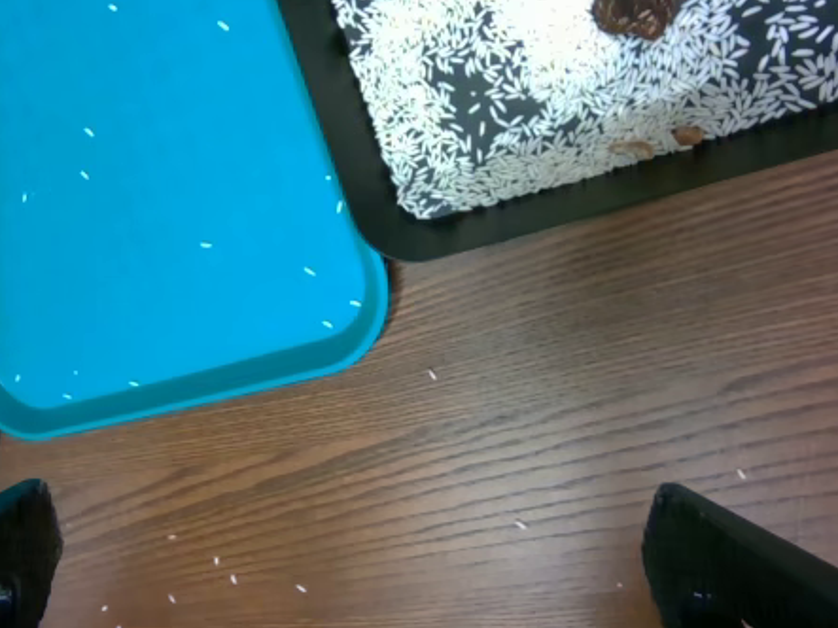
How distant is the teal tray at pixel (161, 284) from the gripper fingertips?
Answer: The teal tray is 26.9 centimeters away.
